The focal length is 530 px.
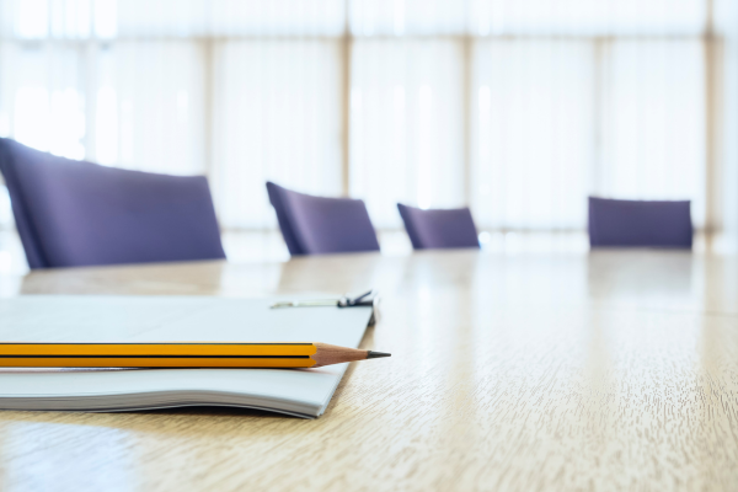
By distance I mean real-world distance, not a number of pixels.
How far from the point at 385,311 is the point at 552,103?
3530mm

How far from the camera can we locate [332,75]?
140 inches

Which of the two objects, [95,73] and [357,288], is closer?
[357,288]

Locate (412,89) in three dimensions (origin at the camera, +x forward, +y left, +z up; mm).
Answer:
(3516, -290, 1043)

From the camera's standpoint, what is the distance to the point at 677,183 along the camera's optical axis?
11.5ft

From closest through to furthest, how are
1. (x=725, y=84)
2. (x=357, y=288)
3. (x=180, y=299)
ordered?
(x=180, y=299), (x=357, y=288), (x=725, y=84)

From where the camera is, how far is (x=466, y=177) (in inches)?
139

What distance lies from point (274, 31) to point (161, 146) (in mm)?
1084

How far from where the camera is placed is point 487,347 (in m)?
0.25

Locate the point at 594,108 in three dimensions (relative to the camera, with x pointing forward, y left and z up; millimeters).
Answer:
(3527, -1506, 915)

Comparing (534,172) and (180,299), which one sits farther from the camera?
(534,172)

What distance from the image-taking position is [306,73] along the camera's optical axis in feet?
11.6

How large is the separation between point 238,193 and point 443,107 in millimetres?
1493

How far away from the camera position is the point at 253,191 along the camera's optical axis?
140 inches

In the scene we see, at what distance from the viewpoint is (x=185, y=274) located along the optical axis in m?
0.64

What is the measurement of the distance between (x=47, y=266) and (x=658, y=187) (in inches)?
144

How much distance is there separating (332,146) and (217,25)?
3.69 feet

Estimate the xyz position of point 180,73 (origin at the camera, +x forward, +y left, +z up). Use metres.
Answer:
(3.56, 1.27, 1.16)

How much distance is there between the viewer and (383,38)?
139 inches

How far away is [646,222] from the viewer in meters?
2.27

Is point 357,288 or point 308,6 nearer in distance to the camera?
point 357,288

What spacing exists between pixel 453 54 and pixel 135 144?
7.22 ft

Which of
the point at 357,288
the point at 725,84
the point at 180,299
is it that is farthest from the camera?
the point at 725,84
